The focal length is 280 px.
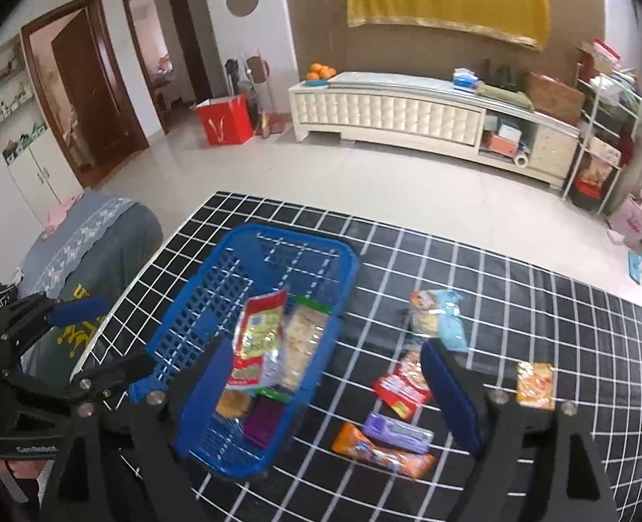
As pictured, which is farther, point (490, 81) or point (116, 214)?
point (490, 81)

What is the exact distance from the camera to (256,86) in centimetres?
179.6

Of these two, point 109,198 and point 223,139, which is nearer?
point 109,198

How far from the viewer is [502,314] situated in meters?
0.351

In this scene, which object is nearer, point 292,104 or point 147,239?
point 147,239

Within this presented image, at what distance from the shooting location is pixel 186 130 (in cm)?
246.2

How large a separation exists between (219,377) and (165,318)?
0.710 feet

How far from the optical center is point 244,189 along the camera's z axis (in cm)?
145.7

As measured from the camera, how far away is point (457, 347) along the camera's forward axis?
0.309 m

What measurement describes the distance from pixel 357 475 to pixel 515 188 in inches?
61.50

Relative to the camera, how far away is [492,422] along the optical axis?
0.058 metres

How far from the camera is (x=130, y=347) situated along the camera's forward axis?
388mm

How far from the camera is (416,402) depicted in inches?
11.54

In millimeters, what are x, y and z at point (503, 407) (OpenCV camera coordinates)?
(55, 44, 60)

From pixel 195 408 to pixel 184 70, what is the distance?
4188 mm

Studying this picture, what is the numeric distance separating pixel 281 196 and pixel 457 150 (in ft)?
3.337

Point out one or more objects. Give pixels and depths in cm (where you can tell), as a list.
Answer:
- basket (200, 320): 31.3 cm
- brown wall (316, 28)

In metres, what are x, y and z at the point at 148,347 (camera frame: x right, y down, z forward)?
(-0.187, 0.093, 0.244)
